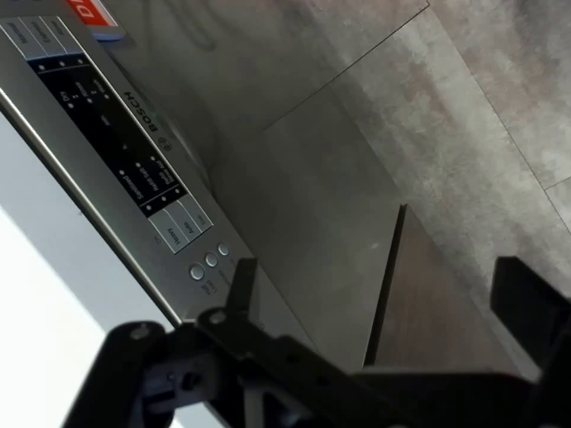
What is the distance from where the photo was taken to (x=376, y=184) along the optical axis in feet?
3.435

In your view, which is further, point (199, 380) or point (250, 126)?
point (250, 126)

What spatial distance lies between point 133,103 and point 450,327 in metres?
0.679

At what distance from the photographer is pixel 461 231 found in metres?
1.015

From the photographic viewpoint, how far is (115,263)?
258 millimetres

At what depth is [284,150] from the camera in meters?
1.092

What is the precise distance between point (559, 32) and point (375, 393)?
0.980m

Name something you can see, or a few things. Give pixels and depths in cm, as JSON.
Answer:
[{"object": "black display", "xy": [104, 130], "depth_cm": 29.3}]

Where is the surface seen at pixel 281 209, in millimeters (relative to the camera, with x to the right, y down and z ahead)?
(-10, -12, 1143)

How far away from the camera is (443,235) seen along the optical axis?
1.034 meters

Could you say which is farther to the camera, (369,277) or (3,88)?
(369,277)

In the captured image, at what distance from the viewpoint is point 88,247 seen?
0.250 metres

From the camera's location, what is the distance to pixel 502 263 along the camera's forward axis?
0.499 feet

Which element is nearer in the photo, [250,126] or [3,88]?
[3,88]

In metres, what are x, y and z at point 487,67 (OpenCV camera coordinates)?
(0.414, -0.301, 0.887)

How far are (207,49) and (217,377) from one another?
3.484 feet

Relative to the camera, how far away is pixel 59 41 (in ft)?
0.984

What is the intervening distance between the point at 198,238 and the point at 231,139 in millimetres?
844
